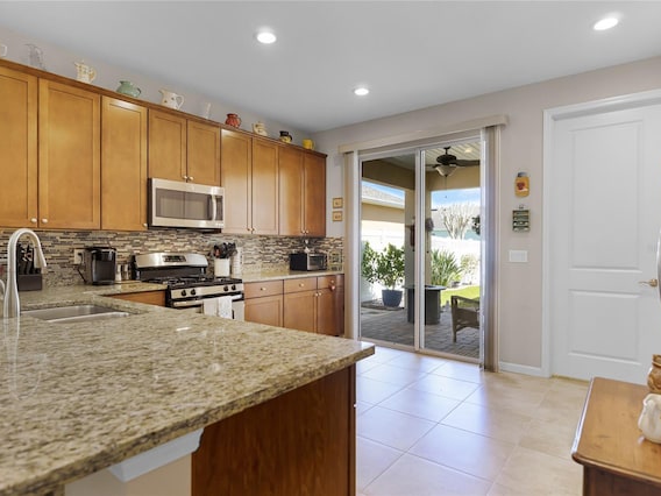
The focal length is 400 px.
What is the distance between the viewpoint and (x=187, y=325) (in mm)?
1468

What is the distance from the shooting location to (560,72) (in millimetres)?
3395

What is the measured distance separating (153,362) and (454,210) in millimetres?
3733

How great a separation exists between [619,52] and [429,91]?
1415 millimetres

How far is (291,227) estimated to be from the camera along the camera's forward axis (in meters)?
4.59

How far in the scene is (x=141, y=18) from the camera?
2518 mm

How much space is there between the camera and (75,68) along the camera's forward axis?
3.01 m

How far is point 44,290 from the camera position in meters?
2.71

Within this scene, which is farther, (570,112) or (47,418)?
(570,112)

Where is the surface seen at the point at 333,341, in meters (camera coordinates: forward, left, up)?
(1.26, -0.01, -0.29)

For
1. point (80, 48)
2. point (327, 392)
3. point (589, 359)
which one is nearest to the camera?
point (327, 392)

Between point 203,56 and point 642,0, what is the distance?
289cm

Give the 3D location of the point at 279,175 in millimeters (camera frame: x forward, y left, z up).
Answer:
(4428, 568, 809)

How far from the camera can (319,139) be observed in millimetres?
5119

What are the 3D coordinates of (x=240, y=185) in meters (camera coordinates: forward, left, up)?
(4.00, 0.92, 0.63)

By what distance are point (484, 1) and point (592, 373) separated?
3004 millimetres

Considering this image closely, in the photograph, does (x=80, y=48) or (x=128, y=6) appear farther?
(x=80, y=48)

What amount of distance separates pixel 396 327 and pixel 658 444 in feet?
11.2

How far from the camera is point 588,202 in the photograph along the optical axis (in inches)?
136

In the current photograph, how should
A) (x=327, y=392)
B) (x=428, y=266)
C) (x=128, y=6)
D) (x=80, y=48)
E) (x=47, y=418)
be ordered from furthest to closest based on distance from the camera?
(x=428, y=266) > (x=80, y=48) > (x=128, y=6) > (x=327, y=392) > (x=47, y=418)

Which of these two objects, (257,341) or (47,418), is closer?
(47,418)

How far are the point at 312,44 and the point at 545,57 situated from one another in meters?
1.79

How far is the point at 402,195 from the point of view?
15.0ft
